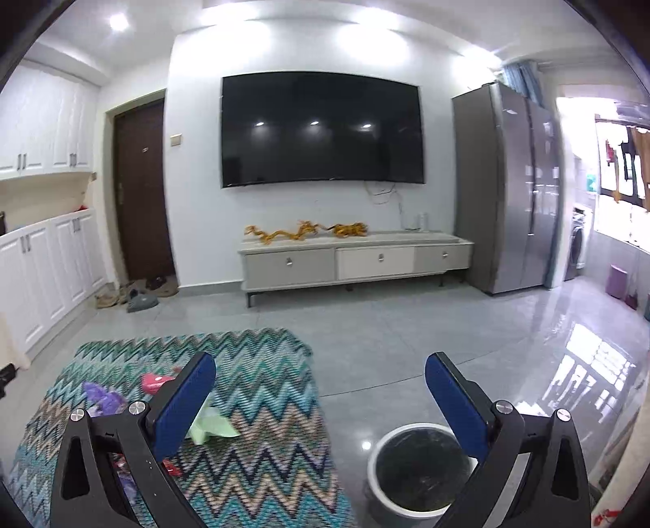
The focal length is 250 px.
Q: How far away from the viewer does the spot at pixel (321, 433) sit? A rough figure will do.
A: 1 ft
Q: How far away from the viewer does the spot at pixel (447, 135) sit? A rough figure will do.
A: 6 ft
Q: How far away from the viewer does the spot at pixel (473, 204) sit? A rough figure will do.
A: 6 ft
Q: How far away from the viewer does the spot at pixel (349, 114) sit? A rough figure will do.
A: 5 ft
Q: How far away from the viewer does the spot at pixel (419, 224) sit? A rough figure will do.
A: 6 ft
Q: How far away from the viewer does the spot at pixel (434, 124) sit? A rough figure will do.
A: 6 ft
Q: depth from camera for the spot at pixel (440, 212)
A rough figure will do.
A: 7 ft
